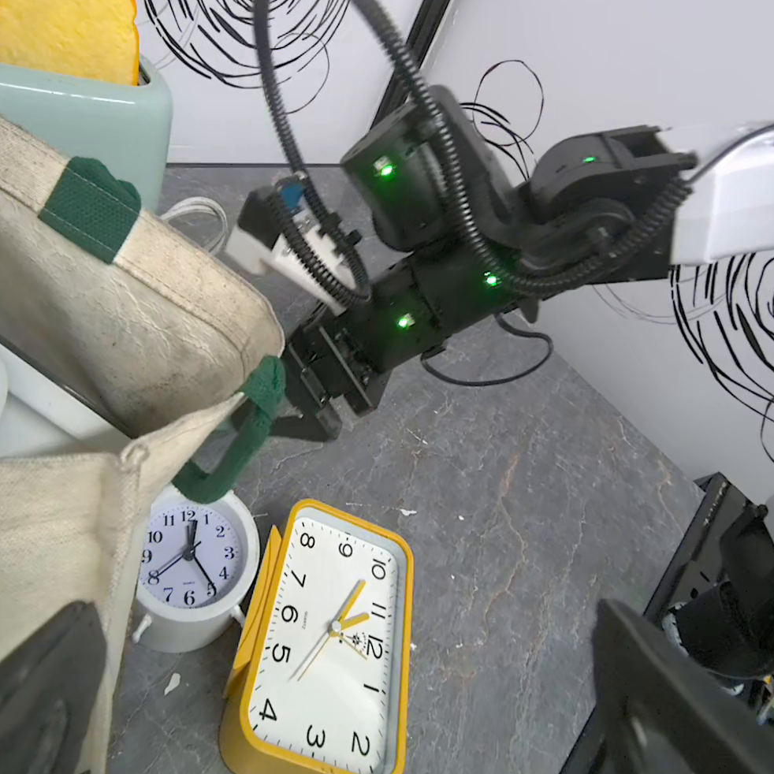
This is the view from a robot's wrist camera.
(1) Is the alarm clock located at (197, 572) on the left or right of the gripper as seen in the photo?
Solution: left
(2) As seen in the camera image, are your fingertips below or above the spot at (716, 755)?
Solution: above
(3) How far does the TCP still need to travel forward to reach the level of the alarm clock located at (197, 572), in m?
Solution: 0.164
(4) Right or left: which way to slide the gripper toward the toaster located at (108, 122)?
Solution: left
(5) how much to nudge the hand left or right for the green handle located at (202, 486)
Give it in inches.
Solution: left by 3.0
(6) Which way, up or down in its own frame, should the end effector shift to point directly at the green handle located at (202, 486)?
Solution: down
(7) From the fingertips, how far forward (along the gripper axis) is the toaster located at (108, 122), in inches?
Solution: 15.7
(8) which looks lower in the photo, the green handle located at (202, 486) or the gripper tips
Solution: the gripper tips
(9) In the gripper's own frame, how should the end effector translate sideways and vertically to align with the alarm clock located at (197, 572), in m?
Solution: left by 0.093; down by 0.191
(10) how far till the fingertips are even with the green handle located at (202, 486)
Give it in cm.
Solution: 14.7
